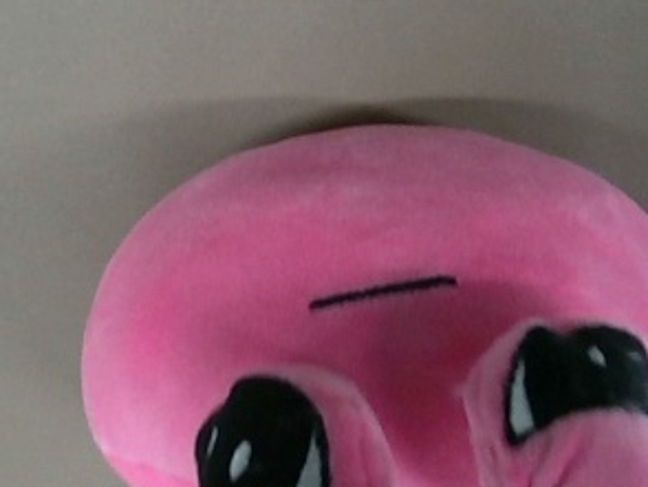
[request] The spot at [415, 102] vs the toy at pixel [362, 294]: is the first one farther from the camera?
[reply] yep
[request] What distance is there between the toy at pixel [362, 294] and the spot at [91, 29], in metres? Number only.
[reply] 0.150
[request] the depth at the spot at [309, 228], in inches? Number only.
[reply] 8.3
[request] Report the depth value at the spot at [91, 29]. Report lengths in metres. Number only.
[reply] 0.289
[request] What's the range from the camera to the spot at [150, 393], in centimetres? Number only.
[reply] 21.9
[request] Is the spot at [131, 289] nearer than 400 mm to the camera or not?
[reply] yep
